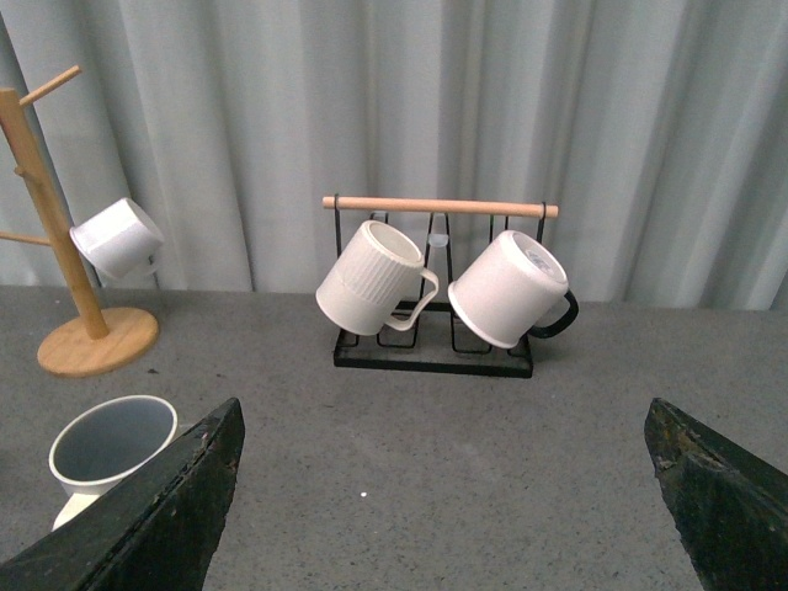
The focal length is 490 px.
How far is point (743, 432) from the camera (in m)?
0.47
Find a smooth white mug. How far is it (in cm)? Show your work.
Location: (515, 280)
Opposite edges: (477, 336), (555, 258)
Apparent size = √((555 − 477)² + (336 − 258)²) = 110 px
Actual size ≈ 11.2 cm
Depth = focal length × actual size ÷ apparent size = 490 × 11.2 ÷ 110 = 49.9 cm
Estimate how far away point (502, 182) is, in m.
0.64
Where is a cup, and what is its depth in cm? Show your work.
Location: (373, 273)
Opposite edges: (349, 331), (411, 241)
Apparent size = √((411 − 349)² + (331 − 241)²) = 109 px
Actual size ≈ 11.4 cm
Depth = focal length × actual size ÷ apparent size = 490 × 11.4 ÷ 109 = 51.2 cm
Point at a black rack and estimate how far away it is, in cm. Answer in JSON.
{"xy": [438, 345], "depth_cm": 59.0}
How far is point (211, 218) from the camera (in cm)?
64.2
